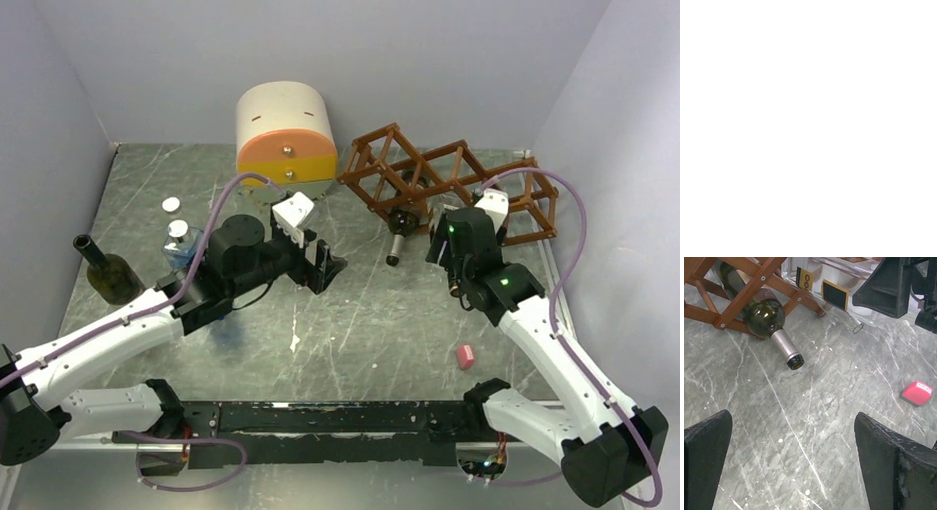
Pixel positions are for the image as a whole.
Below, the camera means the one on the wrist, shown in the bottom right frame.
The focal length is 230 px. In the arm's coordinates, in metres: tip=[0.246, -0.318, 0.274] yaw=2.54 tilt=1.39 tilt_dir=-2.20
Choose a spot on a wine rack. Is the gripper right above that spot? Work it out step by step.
Wine rack: at (736, 305)
Spot straight below the gripper: (773, 474)
Offset right in the image ≈ -0.081 m
Offset up in the image ≈ 0.235 m
Image right, in the arm's axes = (cos(yaw), sin(yaw)) = (cos(2.54), sin(2.54)) = (-0.824, 0.566)
Image up, in the arm's axes = (-sin(yaw), cos(yaw)) = (-0.566, -0.824)
Move = offset right × image right + offset up × image up = -0.081 × (-0.824, 0.566) + 0.235 × (-0.566, -0.824) = (-0.066, -0.239) m
New position = tip + move = (0.246, -0.318) + (-0.066, -0.239) = (0.180, -0.557) m
Distance to move = √((-0.066)² + (-0.239)²) = 0.248 m
Lined up (within 0.02 m)? 0.248 ≥ 0.02, so no
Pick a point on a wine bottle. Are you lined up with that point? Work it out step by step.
Wine bottle: at (766, 317)
Spot straight below the gripper: (773, 474)
Offset right in the image ≈ -0.033 m
Offset up in the image ≈ 0.238 m
Image right, in the arm's axes = (cos(yaw), sin(yaw)) = (cos(2.54), sin(2.54)) = (-0.824, 0.566)
Image up, in the arm's axes = (-sin(yaw), cos(yaw)) = (-0.566, -0.824)
Move = offset right × image right + offset up × image up = -0.033 × (-0.824, 0.566) + 0.238 × (-0.566, -0.824) = (-0.108, -0.215) m
New position = tip + move = (0.246, -0.318) + (-0.108, -0.215) = (0.138, -0.533) m
Distance to move = √((-0.108)² + (-0.215)²) = 0.241 m
Lined up (within 0.02 m)? 0.241 ≥ 0.02, so no
